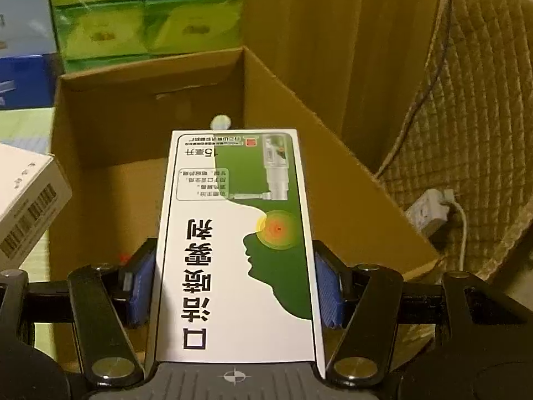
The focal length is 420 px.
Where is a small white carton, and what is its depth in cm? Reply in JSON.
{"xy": [236, 287], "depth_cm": 11.4}
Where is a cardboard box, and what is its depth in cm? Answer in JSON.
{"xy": [0, 17], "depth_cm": 51.0}
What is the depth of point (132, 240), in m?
0.39
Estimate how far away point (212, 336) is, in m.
0.10
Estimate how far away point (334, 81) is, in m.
0.88
